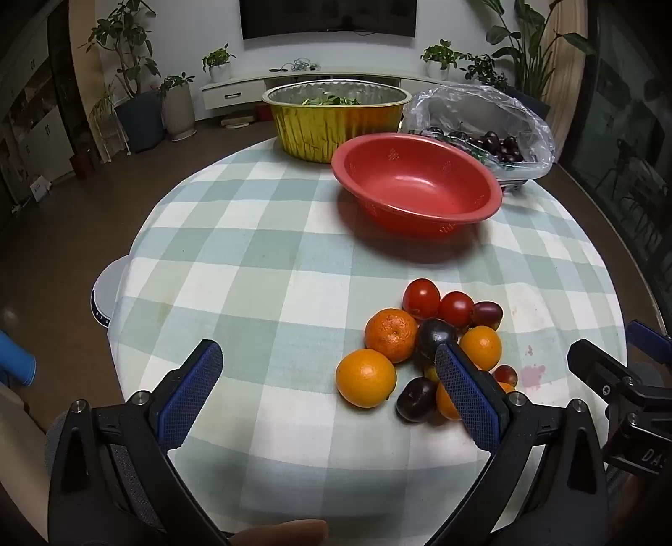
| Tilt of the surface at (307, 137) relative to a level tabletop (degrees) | 81 |
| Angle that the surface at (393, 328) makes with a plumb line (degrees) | 78 |
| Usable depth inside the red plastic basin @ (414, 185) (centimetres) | 6 |
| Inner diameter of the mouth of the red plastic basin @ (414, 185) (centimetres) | 18 |
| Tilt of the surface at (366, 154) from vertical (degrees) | 21 |
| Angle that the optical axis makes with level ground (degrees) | 52 |
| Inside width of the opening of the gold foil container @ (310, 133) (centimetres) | 22 |
